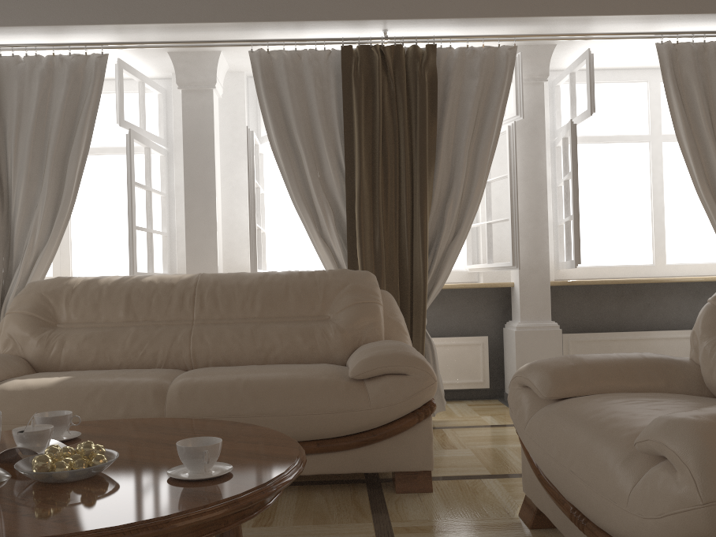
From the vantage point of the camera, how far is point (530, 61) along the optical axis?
449 cm

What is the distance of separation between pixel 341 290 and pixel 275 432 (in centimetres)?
138

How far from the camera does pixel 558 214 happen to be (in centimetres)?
494

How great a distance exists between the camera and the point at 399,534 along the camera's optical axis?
227cm

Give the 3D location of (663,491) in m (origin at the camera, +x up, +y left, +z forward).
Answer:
(-0.41, -0.56, 1.29)

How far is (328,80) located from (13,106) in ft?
6.01

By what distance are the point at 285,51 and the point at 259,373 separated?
213 cm

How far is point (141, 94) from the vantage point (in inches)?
179

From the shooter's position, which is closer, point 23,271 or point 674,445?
point 674,445

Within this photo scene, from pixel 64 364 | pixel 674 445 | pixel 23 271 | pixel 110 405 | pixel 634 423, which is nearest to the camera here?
pixel 674 445

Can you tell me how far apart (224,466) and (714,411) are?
1063 mm

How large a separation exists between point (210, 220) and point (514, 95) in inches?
80.9

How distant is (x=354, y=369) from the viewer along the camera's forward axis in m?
2.74

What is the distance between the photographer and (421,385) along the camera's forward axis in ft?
8.84

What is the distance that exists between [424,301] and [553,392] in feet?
6.11

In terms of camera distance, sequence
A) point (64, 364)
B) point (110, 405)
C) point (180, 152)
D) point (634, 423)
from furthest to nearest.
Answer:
1. point (180, 152)
2. point (64, 364)
3. point (110, 405)
4. point (634, 423)

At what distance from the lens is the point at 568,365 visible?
2.22 metres

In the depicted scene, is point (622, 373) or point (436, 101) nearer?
point (622, 373)

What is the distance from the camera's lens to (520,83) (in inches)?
171

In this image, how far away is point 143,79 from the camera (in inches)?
179

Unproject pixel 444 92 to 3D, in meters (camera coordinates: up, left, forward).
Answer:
(1.03, -0.51, 4.14)

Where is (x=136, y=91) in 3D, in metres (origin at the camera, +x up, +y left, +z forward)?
(1.24, 1.55, 4.89)
